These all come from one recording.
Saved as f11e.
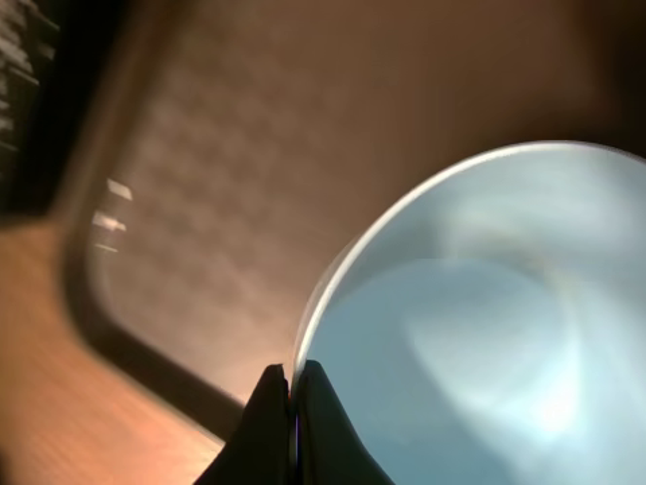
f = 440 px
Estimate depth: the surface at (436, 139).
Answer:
172 millimeters.
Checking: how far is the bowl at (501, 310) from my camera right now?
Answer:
145 millimeters.
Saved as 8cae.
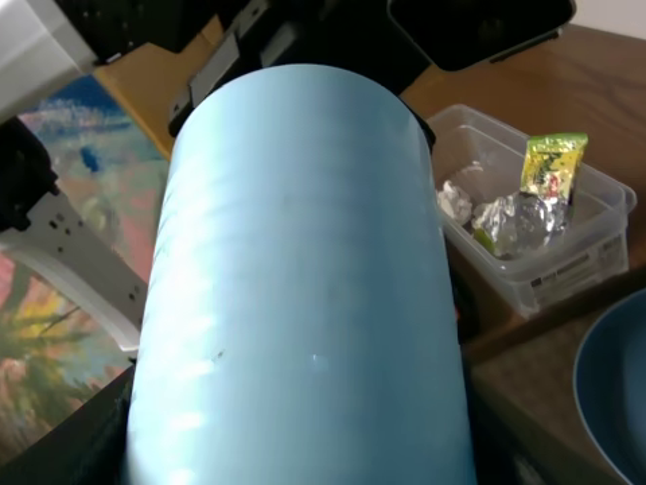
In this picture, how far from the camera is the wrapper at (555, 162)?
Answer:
461 millimeters.
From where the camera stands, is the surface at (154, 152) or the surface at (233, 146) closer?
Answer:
The surface at (233, 146).
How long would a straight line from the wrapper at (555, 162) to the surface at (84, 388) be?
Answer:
1455 millimeters.
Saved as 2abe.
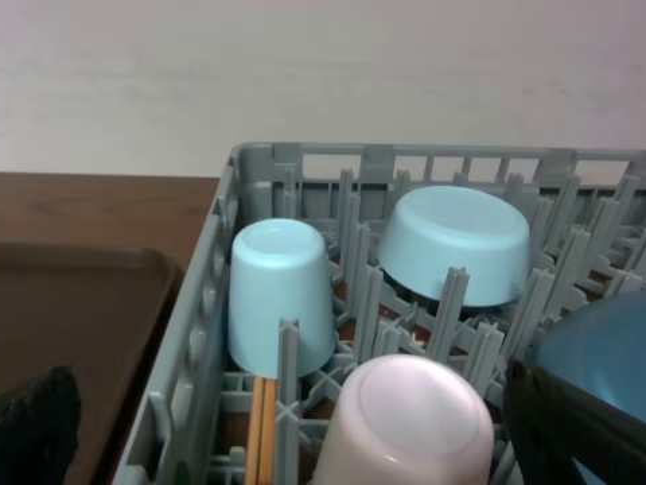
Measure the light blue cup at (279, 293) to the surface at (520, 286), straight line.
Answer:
182 millimeters.
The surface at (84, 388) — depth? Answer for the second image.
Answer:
1349 millimeters.
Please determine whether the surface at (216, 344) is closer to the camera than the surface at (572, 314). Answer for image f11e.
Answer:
No.
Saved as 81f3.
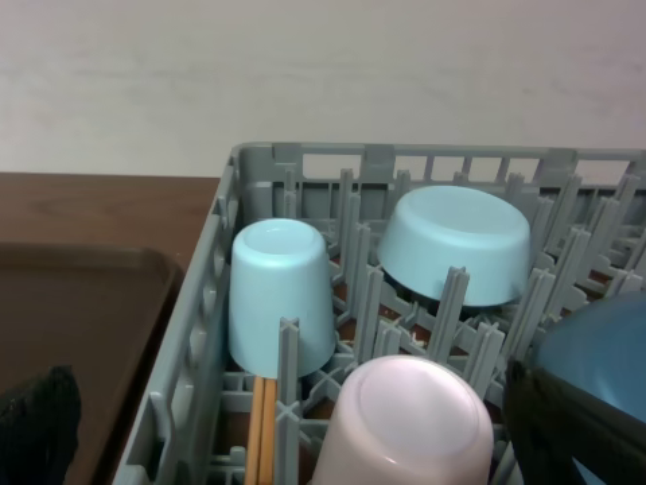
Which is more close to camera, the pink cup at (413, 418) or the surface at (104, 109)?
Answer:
The pink cup at (413, 418).
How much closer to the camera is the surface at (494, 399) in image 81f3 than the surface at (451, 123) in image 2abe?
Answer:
297 millimeters.
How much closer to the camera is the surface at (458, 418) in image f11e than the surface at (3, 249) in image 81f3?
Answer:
264 millimeters.
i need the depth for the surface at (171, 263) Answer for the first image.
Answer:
195 millimeters.
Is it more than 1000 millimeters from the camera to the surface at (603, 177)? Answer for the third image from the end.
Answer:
No.
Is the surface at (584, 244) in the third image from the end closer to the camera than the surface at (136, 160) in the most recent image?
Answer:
Yes.
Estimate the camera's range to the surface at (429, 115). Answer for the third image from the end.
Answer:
866 millimeters.
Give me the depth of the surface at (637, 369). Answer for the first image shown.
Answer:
136 millimeters.
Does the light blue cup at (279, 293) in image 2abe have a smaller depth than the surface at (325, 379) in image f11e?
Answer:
No.
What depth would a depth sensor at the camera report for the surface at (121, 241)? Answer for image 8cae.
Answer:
1070 millimeters.
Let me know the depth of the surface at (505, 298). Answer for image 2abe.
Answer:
320 millimeters.
